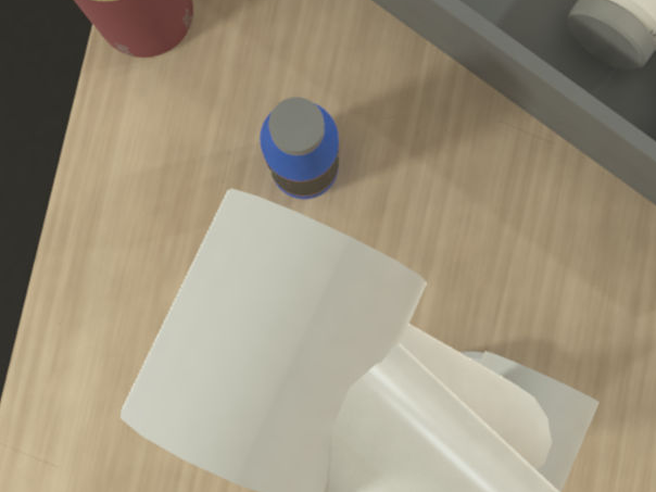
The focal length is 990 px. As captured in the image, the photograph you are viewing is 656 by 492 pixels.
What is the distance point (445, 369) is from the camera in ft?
1.07

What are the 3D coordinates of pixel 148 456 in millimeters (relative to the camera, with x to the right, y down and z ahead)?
(-117, 137, 654)

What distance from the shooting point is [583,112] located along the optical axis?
601mm

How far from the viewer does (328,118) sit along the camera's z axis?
57.2cm

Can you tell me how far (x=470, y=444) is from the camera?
0.26m

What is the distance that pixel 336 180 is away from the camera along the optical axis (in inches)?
26.36

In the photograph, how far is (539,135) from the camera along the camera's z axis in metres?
0.67

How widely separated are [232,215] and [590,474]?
46.9 cm

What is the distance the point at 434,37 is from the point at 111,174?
23.6cm

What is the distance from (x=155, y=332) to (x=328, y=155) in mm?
182

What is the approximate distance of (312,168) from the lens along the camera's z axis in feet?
1.87

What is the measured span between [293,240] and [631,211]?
0.47 metres

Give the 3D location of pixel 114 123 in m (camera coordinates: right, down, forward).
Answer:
(-0.143, -0.083, 0.674)

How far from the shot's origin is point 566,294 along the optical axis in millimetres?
661

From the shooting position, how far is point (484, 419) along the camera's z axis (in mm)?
363

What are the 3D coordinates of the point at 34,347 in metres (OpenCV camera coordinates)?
(-0.192, 0.066, 0.661)
